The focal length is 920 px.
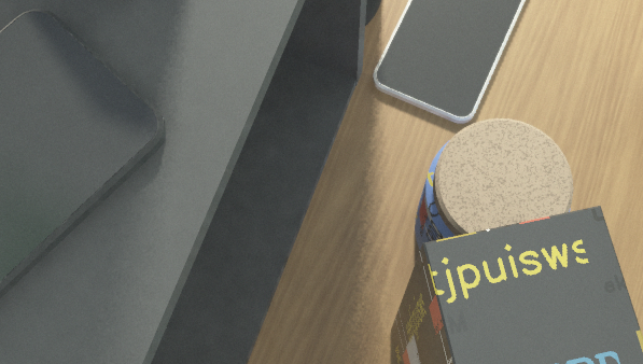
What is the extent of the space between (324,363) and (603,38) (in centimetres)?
28.9

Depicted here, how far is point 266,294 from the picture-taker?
56.0 cm

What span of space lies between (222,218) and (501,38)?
222mm

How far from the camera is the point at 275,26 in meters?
0.346

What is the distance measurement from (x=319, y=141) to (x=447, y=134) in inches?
3.36

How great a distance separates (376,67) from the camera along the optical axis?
2.001 ft

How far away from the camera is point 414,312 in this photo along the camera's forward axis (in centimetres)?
42.5

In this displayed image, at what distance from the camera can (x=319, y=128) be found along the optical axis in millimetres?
592

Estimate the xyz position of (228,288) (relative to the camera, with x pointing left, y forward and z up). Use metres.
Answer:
(0.056, 0.562, -0.064)

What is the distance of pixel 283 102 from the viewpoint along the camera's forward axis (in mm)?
598

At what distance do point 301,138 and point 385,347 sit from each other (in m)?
0.142

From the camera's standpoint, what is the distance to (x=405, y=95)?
0.602m

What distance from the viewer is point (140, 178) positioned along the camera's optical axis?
32.8 centimetres

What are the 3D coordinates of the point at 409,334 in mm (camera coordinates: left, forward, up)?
(-44, 461, -76)

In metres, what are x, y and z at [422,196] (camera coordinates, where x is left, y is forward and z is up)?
(-0.058, 0.525, -0.008)

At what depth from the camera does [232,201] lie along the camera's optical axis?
57.8cm
